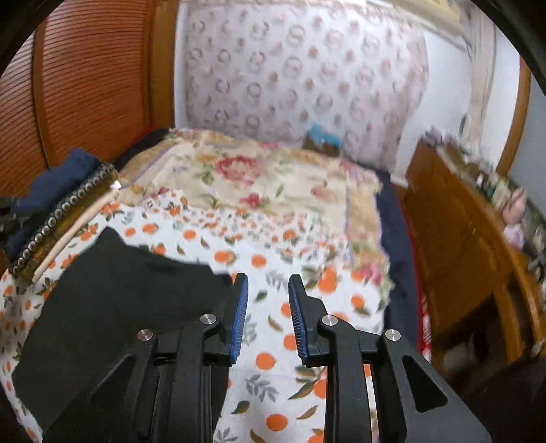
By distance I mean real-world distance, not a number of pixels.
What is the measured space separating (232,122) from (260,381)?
2.088 meters

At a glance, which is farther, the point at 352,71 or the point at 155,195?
the point at 352,71

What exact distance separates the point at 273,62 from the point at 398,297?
1883 millimetres

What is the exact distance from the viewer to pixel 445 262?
93.6cm

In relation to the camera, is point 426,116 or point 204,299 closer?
point 204,299

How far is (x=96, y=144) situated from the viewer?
28.99 inches

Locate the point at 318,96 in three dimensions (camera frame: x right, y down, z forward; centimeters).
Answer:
(44.8, -112.4, 153.5)

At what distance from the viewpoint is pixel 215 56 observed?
1441 mm

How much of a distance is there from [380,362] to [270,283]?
204mm

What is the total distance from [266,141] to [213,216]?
1444mm

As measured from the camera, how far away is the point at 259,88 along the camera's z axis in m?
1.598

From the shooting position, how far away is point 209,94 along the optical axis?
171.5 centimetres

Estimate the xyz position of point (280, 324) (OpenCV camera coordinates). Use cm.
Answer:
(1.5, 11.0, 21.8)

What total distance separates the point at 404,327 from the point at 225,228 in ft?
2.082

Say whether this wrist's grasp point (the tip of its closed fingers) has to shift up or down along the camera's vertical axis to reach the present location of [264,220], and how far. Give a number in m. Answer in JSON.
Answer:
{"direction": "up", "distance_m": 0.055}

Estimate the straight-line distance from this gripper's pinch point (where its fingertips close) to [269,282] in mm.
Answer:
133

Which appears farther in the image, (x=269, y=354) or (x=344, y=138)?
(x=344, y=138)

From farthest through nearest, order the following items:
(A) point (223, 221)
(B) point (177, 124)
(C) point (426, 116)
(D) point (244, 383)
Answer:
1. (B) point (177, 124)
2. (C) point (426, 116)
3. (A) point (223, 221)
4. (D) point (244, 383)

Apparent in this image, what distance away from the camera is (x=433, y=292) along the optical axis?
3.194 feet

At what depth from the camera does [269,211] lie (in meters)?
0.784

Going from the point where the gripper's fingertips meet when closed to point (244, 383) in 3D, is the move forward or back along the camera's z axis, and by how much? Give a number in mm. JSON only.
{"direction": "forward", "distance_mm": 36}

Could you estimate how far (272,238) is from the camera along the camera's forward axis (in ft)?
1.989

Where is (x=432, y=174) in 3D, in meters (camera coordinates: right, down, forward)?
(1.293, -0.403, 1.234)

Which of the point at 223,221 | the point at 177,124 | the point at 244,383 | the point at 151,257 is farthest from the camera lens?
the point at 177,124

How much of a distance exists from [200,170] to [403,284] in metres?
0.990

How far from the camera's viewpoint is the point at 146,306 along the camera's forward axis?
20.2 centimetres

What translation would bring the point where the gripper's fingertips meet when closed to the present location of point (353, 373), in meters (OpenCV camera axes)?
(0.025, 0.008, -0.081)
